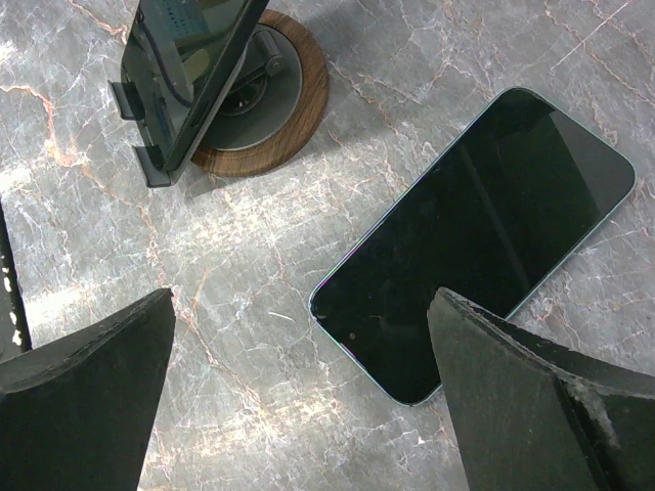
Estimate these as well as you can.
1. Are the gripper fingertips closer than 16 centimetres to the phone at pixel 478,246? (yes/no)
Yes.
